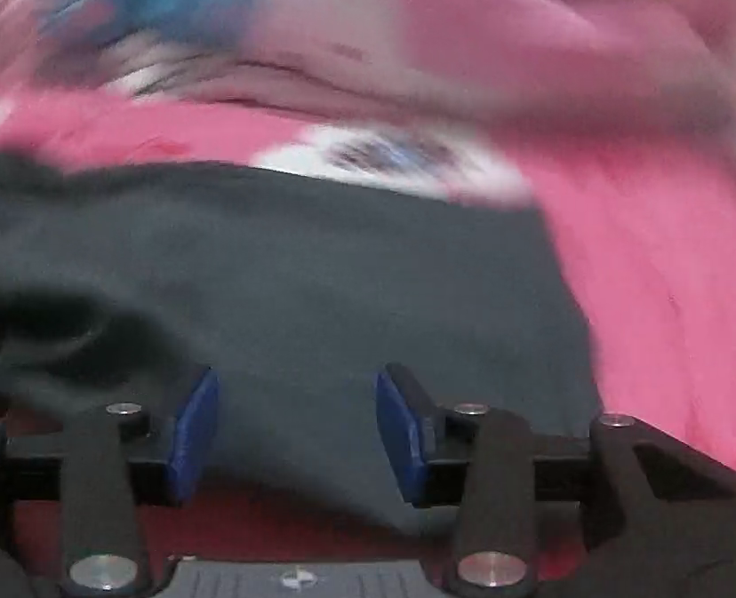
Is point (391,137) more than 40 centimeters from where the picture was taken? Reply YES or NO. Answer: YES
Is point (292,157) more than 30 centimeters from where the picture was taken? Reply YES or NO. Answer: YES
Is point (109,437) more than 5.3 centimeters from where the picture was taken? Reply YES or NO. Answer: YES
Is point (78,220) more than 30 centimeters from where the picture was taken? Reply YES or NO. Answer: YES
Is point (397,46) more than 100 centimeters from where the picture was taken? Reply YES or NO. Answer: NO
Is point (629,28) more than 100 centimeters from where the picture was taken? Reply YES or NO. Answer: NO
